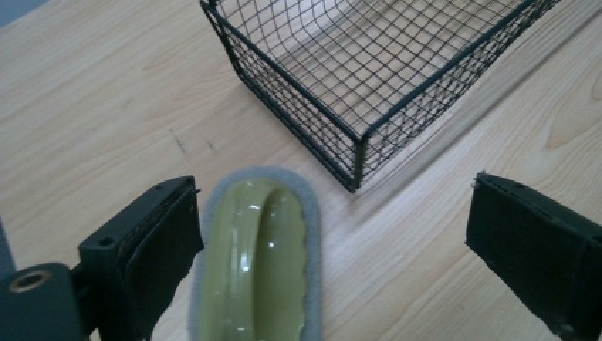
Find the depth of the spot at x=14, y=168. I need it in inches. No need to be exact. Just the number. 11
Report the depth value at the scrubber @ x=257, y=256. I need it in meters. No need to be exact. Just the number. 0.17
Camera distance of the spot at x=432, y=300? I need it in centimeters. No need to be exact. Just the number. 19
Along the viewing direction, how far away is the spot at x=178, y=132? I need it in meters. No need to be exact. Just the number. 0.26
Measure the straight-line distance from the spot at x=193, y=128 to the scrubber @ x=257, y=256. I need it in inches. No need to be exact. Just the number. 5
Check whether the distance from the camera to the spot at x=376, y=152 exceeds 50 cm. no
